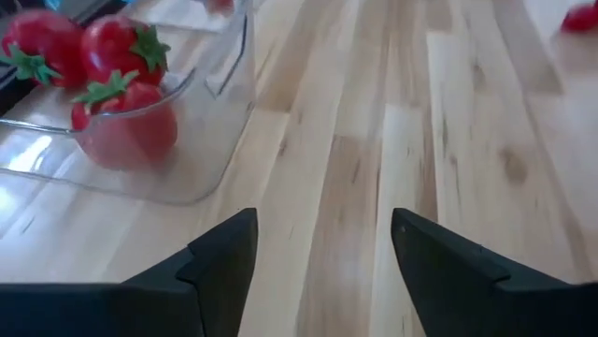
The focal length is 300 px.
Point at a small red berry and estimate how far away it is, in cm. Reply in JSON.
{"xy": [580, 21], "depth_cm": 34.9}
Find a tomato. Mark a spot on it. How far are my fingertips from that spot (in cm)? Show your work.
Where the fingertips would meet: at (329, 224), depth ≈ 11.0 cm
Tomato: at (127, 143), depth ≈ 21.3 cm
Forward = object depth - fingertip depth = 21.3 - 11.0 = 10.3 cm
Right of the fingertips ≈ -13.3 cm
Down from the fingertips ≈ -3.9 cm
Straight-line distance = √(forward² + right² + down²) = √(10.3² + (-13.3)² + (-3.9)²) = 17.3 cm
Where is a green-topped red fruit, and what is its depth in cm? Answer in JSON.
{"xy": [123, 47], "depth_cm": 25.8}
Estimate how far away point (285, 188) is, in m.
0.240
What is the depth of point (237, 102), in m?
0.297
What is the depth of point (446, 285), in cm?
7.4
